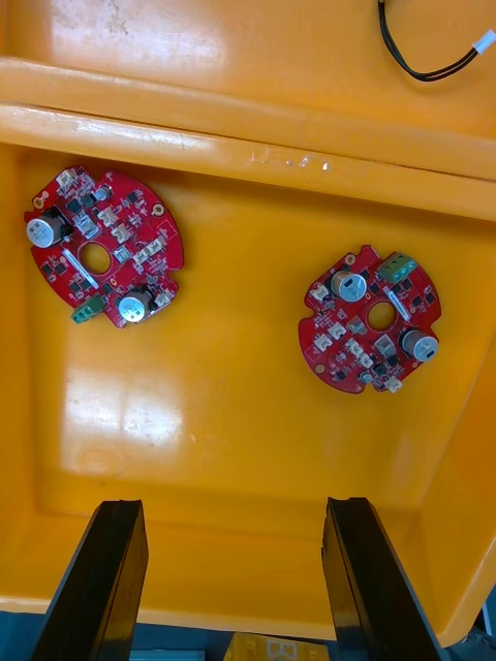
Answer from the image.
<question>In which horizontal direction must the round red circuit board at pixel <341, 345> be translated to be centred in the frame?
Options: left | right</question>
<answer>left</answer>
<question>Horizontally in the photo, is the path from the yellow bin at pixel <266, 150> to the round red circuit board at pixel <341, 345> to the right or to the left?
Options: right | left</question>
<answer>right</answer>
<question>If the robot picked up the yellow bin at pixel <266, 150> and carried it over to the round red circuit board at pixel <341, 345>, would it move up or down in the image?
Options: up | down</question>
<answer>down</answer>
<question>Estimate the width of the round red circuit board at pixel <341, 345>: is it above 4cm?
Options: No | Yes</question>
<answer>Yes</answer>
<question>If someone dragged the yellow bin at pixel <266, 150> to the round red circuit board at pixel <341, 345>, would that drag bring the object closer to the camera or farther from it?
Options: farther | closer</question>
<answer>farther</answer>
